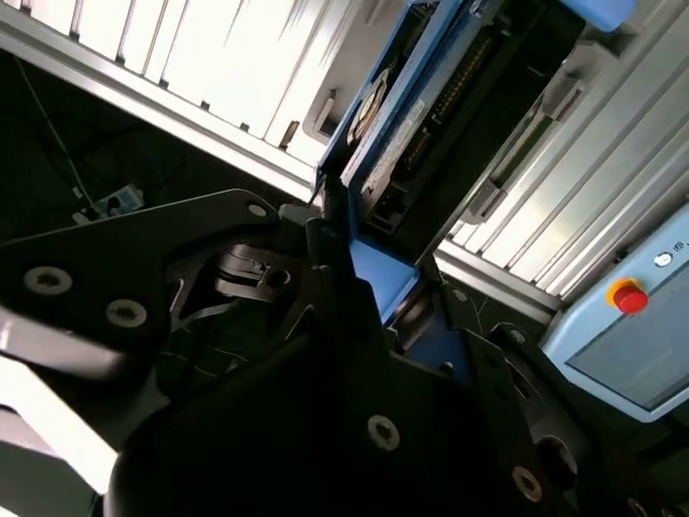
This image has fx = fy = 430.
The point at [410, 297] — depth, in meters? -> 0.133 m
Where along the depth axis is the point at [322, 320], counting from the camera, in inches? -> 3.4 in
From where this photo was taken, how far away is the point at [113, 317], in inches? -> 2.6 in
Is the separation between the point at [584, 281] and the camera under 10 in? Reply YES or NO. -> NO
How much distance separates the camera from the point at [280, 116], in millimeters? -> 396 mm
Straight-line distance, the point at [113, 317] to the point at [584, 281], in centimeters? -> 52.3 cm
